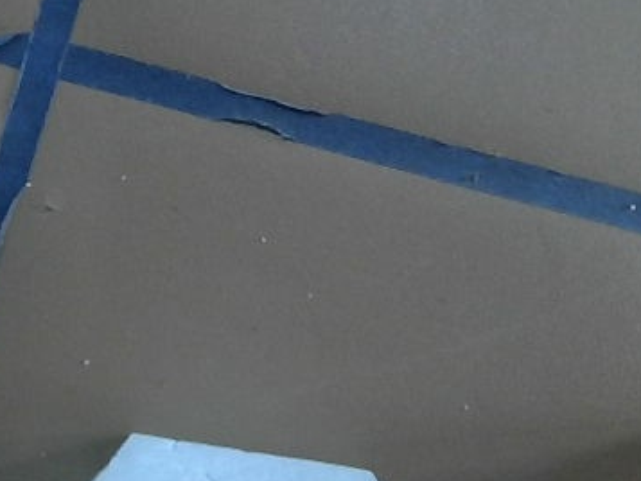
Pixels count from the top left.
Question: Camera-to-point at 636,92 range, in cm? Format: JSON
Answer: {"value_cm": 21.4}

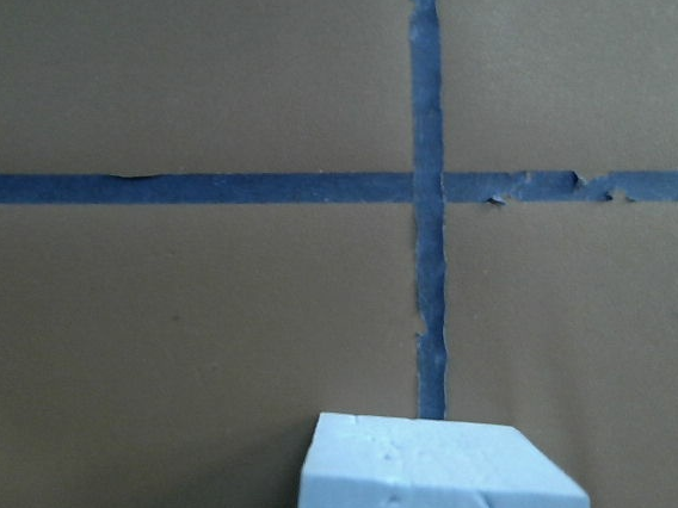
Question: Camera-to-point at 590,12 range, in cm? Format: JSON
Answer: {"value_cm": 17.8}

